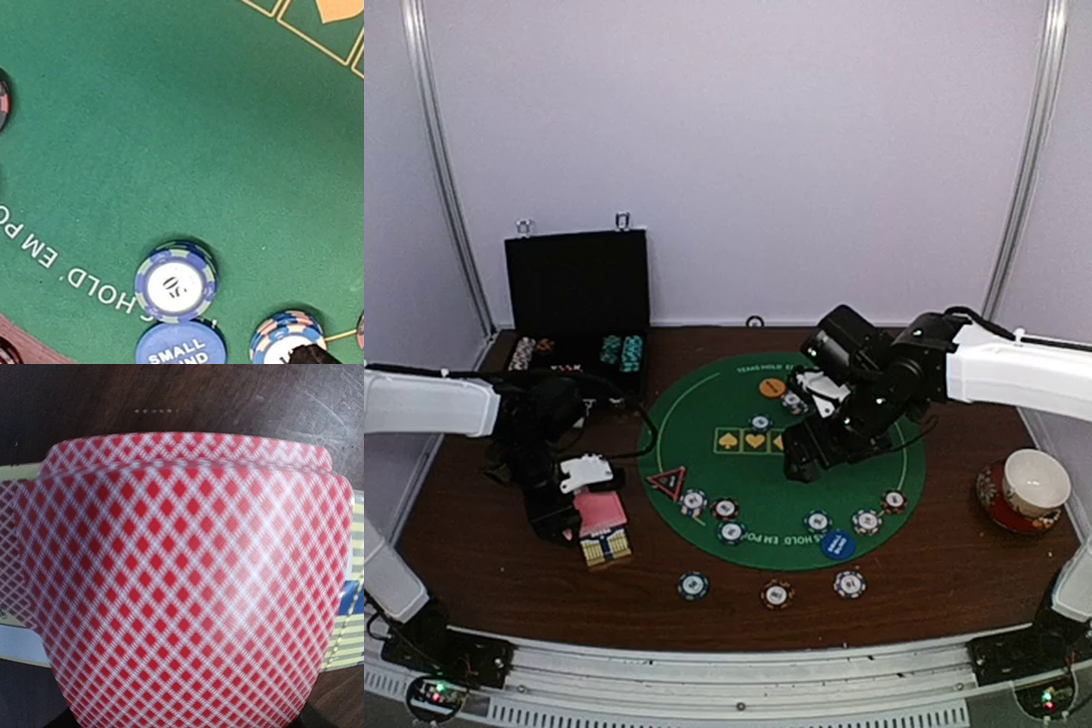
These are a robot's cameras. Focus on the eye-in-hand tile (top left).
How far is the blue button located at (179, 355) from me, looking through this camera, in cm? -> 22.0 cm
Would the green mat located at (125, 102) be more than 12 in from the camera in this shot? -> No
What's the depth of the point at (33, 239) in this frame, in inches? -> 8.5 in
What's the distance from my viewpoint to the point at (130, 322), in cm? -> 22.2 cm
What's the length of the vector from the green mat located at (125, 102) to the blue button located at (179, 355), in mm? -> 136 mm
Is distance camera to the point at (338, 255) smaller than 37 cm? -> Yes
